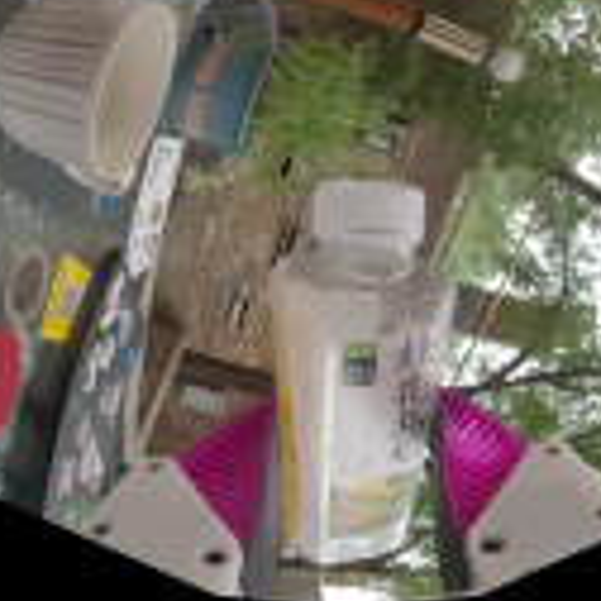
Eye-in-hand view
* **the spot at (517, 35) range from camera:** 7.2 feet
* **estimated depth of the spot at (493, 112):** 8.1 feet
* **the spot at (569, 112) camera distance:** 7.8 feet
